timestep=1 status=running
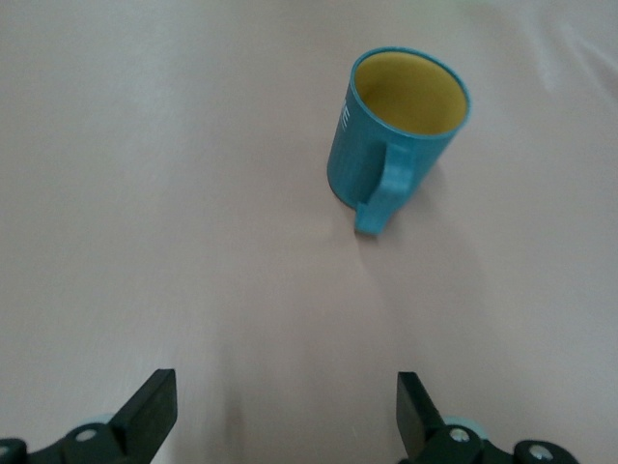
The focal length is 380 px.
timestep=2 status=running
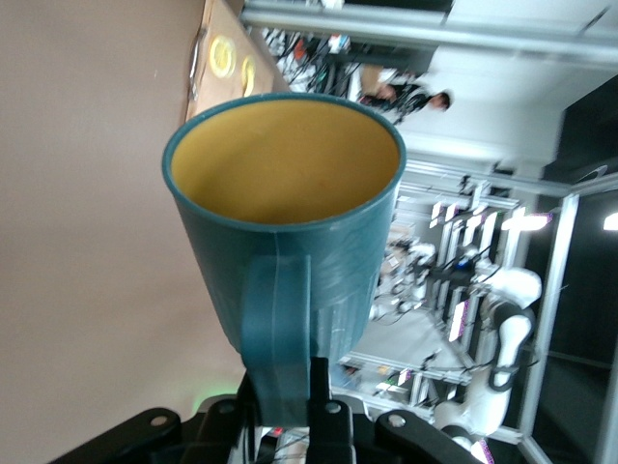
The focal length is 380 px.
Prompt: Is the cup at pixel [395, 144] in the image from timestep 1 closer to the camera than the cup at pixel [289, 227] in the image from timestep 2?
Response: no

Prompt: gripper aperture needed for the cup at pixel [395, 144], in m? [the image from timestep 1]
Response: 0.069

